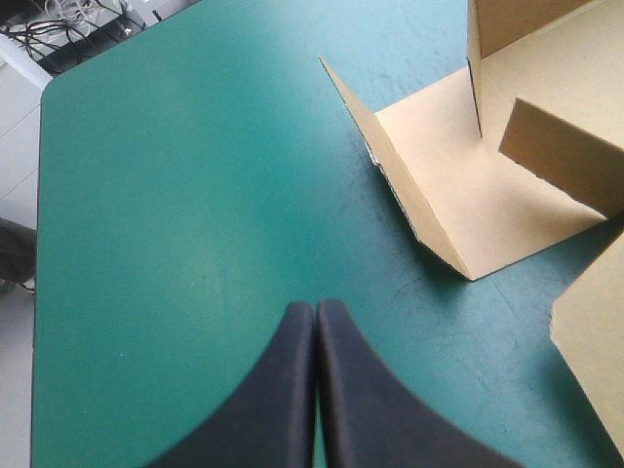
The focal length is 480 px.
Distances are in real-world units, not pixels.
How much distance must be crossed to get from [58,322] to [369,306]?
29.8 cm

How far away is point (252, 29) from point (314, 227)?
28.5cm

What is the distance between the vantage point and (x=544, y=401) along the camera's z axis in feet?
1.007

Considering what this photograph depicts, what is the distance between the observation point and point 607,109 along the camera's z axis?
37.8 cm

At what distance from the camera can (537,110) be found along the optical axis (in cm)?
30.5

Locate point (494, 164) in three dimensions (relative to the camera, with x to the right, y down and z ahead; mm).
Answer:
(150, -37, 391)

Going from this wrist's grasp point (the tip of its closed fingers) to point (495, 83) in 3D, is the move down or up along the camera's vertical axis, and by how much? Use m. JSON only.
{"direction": "up", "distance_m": 0.142}

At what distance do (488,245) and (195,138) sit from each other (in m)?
0.317

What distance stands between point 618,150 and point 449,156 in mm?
139

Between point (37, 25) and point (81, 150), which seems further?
point (37, 25)

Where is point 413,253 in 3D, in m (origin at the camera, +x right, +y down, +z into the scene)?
(0.083, 0.035, 0.379)

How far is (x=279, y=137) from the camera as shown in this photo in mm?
481

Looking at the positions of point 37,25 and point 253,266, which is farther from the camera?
point 37,25

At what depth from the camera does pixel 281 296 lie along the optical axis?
0.398m

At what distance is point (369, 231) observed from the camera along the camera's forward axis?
1.313ft

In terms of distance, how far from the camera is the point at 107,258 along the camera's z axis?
47.8 centimetres

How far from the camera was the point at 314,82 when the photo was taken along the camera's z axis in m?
0.500

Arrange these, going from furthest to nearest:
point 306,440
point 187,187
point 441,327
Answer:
point 187,187 → point 441,327 → point 306,440

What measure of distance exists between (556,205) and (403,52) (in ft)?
0.704

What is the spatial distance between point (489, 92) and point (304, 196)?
185 mm

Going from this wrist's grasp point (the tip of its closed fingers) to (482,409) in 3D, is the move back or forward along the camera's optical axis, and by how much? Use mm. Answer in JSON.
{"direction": "forward", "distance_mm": 196}

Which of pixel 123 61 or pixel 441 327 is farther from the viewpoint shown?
pixel 123 61

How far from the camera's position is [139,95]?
1.909ft

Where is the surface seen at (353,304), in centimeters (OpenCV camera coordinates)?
(3.5, 7.4, 37.5)

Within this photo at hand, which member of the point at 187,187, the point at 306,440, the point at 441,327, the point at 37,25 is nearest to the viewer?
the point at 306,440

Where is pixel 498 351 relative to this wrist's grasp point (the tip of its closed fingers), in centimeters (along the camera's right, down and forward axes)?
(12.7, 6.4, 20.8)

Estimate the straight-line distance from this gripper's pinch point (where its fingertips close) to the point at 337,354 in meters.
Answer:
0.031
